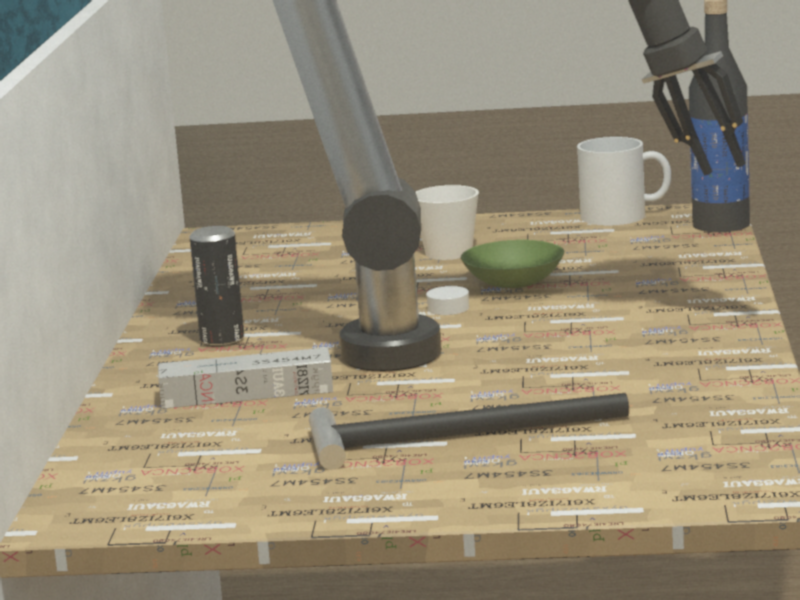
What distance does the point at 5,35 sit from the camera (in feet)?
22.243

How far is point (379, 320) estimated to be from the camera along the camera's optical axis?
2454 mm

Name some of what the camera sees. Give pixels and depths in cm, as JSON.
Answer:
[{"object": "cylinder", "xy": [447, 300], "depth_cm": 262.4}, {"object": "mug", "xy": [615, 180], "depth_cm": 293.7}]

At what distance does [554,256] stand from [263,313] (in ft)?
1.219

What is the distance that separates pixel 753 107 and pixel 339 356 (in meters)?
4.630

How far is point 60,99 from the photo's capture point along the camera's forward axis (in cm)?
238.5

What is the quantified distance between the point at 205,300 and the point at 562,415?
0.514 m

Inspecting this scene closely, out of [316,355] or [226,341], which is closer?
[316,355]

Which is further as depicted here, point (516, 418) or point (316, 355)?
point (316, 355)

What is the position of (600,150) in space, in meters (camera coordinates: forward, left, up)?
(3.010, -0.273, 0.204)

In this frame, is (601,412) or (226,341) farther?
(226,341)

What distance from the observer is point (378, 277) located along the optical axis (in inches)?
95.98

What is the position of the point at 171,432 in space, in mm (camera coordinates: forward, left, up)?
(2312, 239, -139)

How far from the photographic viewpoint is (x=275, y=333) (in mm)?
2608

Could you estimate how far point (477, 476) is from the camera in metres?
2.137

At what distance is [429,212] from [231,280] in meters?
0.373

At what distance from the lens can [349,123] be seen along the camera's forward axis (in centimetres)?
238.6

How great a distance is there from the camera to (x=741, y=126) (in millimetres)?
2855
